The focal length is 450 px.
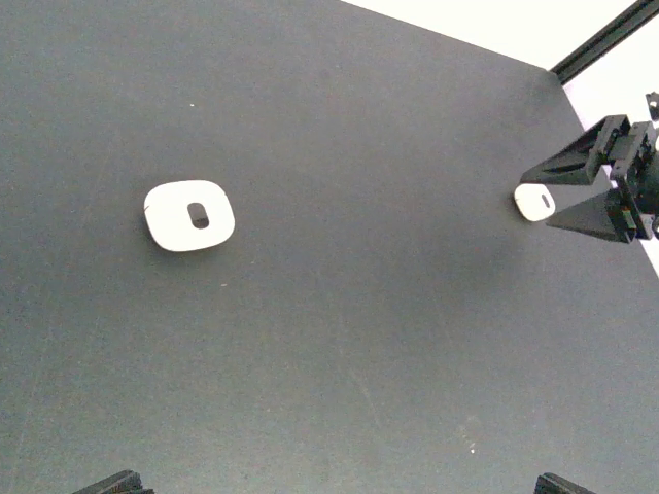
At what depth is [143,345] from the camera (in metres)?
0.255

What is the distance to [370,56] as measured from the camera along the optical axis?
1.608 ft

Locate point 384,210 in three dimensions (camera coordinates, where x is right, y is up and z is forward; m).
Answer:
(0.049, 0.033, 0.401)

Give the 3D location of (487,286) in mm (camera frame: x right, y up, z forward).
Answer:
(153, -38, 430)

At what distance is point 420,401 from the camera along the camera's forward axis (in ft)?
1.099

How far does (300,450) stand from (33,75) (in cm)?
29.1

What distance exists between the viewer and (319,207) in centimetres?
36.4

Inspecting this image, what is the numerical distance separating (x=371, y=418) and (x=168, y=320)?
151 mm

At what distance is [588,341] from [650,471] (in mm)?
138

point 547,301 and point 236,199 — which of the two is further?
point 547,301

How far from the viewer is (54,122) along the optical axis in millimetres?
283

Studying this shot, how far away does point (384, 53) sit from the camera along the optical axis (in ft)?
1.663

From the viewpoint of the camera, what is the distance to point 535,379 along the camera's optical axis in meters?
0.411

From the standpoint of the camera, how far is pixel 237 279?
11.84 inches

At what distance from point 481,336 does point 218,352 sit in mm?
239

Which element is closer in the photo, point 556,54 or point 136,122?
point 136,122

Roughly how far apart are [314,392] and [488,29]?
24.09 inches

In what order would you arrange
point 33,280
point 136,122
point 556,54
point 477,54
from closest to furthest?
point 33,280
point 136,122
point 477,54
point 556,54

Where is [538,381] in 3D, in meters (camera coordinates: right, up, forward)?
(0.195, -0.126, 0.412)

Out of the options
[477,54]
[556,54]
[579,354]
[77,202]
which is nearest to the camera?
[77,202]

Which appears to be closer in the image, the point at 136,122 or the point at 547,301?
the point at 136,122

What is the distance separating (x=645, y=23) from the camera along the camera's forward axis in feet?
2.260

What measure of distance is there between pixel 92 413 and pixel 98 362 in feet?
0.084
